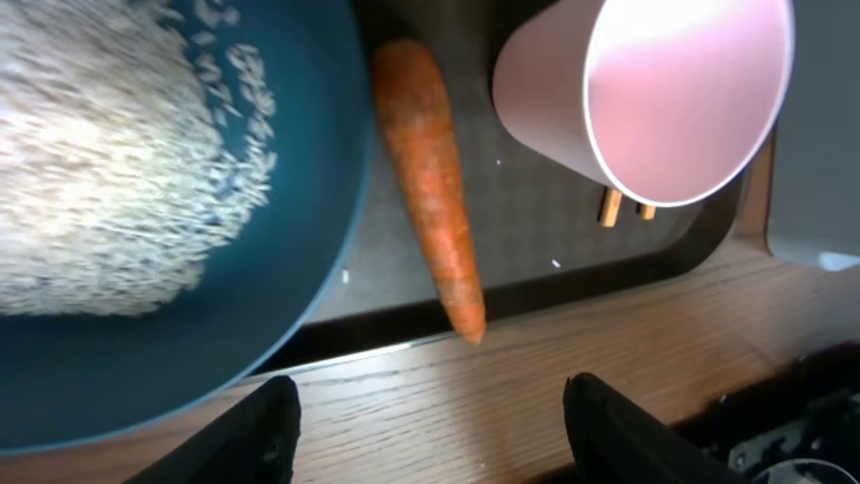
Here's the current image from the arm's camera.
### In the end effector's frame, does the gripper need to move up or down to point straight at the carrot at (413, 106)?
Up

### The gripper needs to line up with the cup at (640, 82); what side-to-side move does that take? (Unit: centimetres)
Right 8.4 cm

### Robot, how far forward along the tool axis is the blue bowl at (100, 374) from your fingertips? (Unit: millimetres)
49 mm

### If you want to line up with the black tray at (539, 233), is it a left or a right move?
Right

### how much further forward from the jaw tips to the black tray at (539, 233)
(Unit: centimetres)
13.5 cm

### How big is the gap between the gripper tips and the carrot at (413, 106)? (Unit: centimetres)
10.8 cm

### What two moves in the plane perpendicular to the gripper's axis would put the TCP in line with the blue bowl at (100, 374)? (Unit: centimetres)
Left 12.1 cm; down 4.0 cm

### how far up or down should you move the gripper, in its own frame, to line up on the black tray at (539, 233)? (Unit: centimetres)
Down 2.3 cm

